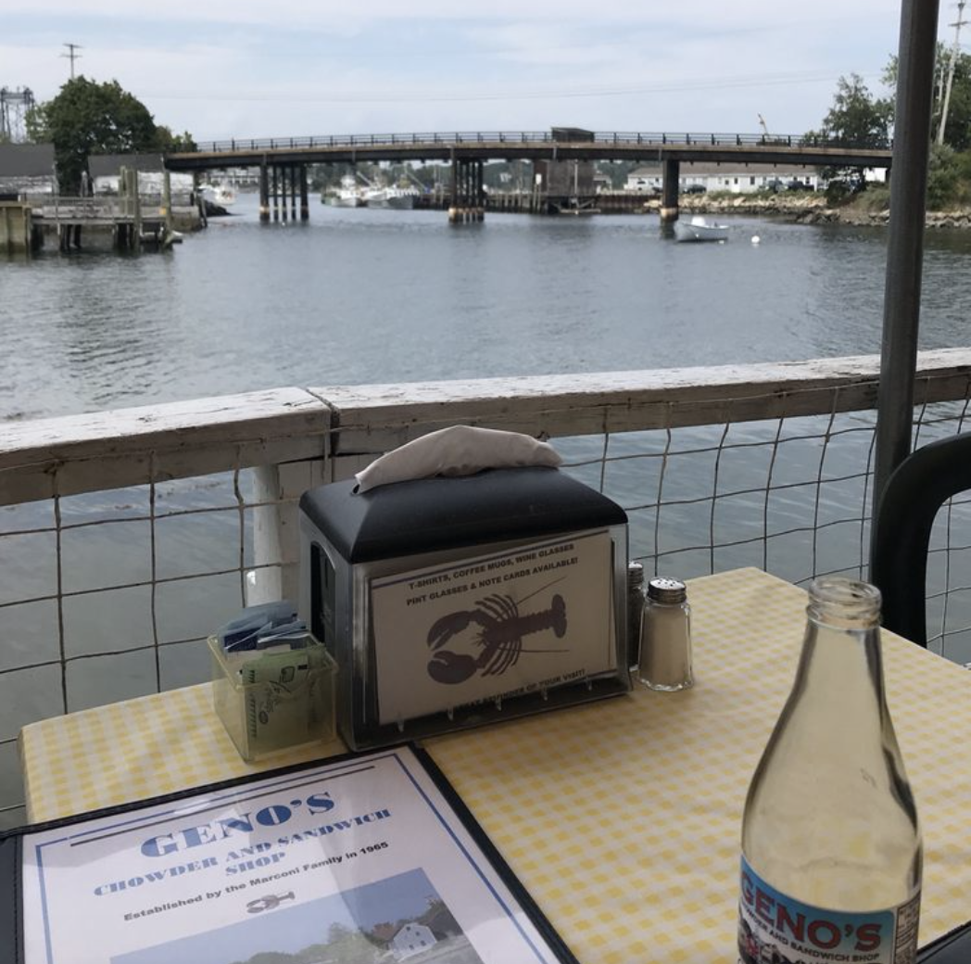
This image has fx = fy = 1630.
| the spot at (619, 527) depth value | 41 inches. |
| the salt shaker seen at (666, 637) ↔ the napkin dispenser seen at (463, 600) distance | 5 inches. |
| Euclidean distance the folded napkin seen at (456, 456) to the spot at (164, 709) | 10 inches. |
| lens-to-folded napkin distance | 41 inches. |
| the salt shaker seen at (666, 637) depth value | 41 inches. |
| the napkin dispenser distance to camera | 41 inches. |
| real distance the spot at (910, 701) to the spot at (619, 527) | 9 inches. |
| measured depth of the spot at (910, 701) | 41 inches. |
